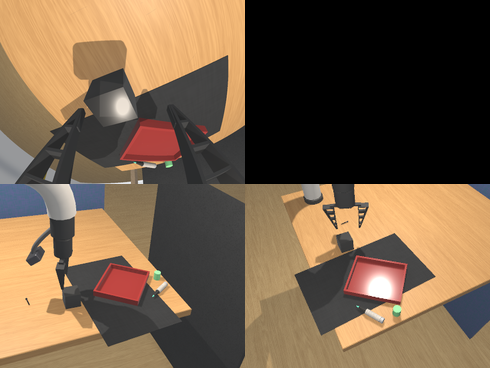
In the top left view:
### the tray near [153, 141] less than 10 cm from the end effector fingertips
no

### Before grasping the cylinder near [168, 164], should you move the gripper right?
yes

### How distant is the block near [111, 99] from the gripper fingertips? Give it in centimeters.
about 2.9 cm

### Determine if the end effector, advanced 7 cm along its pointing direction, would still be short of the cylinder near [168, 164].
no

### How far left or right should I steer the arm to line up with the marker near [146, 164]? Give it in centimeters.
right: 7.5 cm

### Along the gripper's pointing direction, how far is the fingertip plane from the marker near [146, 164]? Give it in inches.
about 2.1 in

